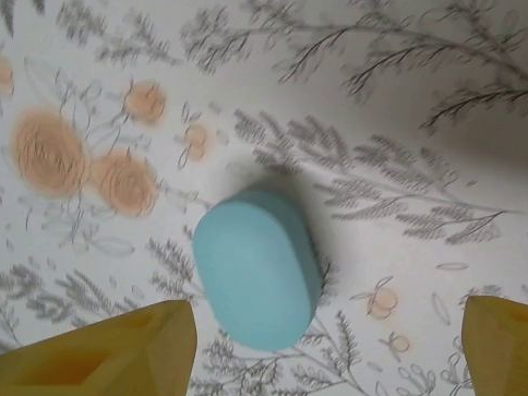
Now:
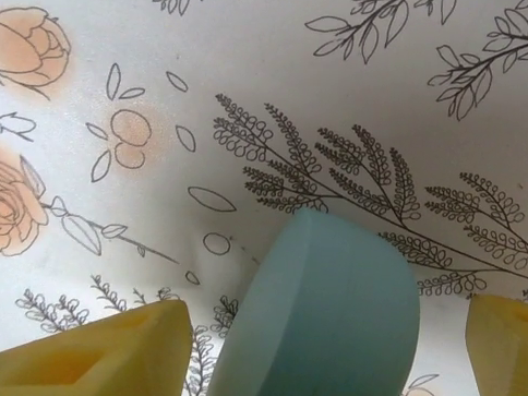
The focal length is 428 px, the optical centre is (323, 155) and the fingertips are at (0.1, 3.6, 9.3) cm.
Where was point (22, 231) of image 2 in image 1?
[147, 202]
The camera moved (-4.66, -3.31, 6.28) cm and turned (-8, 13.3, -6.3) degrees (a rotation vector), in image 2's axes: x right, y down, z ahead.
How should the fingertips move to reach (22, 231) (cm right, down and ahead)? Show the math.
In image 1: (147, 202)
Lens distortion: small
Without the rotation = (147, 202) rotated by (8, -13.3, 6.3) degrees = (15, 116)
Disparity in y = 116 - 231 = -115 px
Pixels from centre = 116 - 155 = -39 px
Depth = (focal length · move down - pixels from centre · move ahead) / disparity = (428 · (-3.31) - (-39) · 6.28) / (-115) = (-1416.68 - (-244.92)) / (-115) = -1171.76 / (-115) = 10.2 cm
Right of the camera ≈ -7.3 cm
Down from the camera ≈ 1.9 cm
Offset = (right, down, depth) - fingertips = (-7.3, 1.9, 10.2) - (0.1, 3.6, 9.3) = (-7.4, -1.7, 0.9) cm
Between the fingers? no
